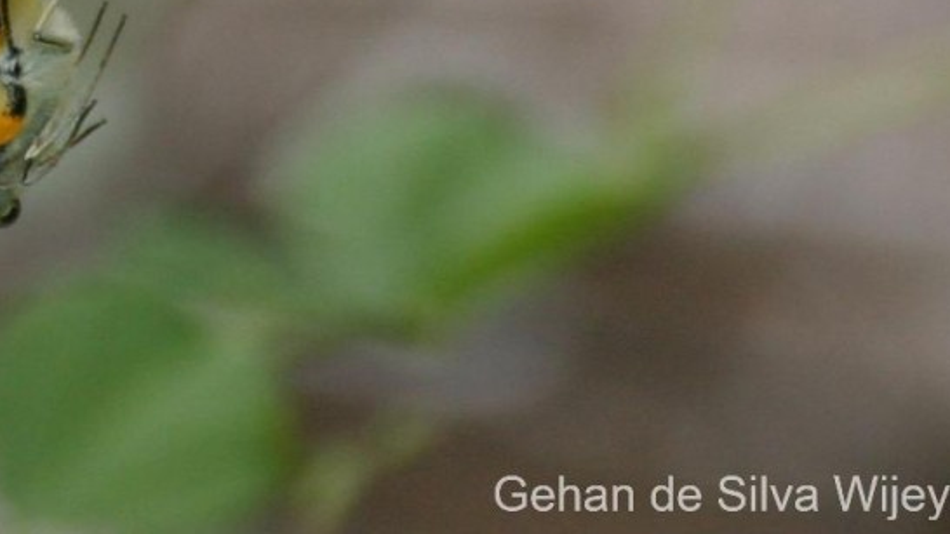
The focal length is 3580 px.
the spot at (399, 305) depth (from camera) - 19 centimeters
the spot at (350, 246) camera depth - 19 centimeters
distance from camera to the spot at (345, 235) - 20 centimeters
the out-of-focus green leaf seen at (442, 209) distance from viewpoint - 20 centimeters
